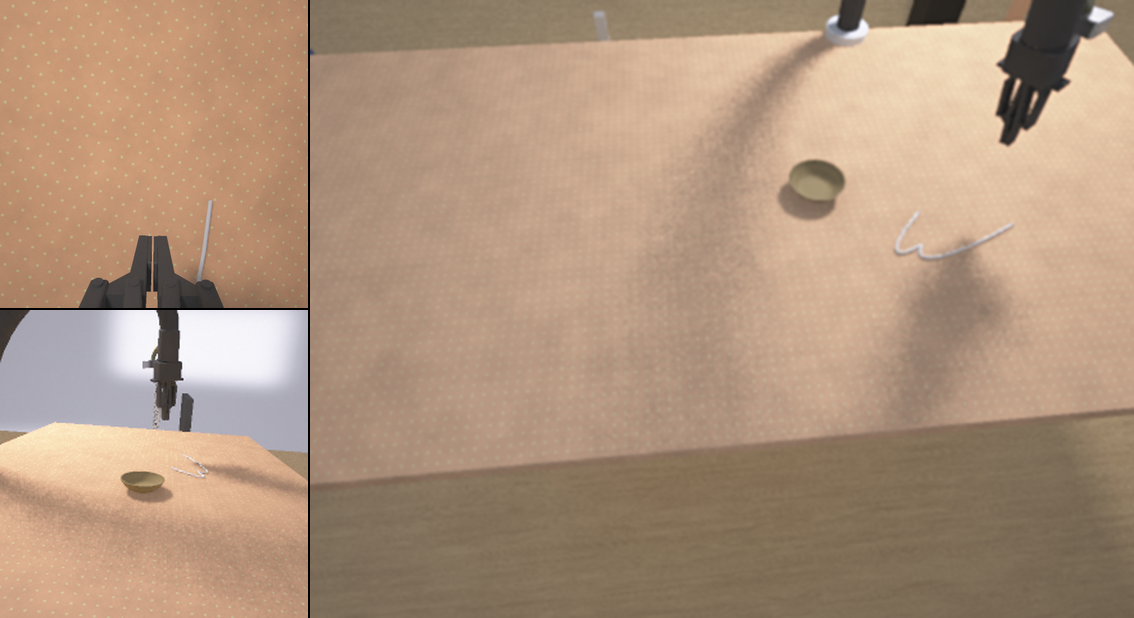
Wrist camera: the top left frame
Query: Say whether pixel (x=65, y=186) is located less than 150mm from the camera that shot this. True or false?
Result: false
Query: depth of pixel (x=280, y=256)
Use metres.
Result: 0.281m, roughly.
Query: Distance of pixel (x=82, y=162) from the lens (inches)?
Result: Somewhere near 9.9in.
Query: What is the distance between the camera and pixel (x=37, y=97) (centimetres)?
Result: 24.3cm from the camera.
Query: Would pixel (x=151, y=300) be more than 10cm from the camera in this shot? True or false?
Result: true
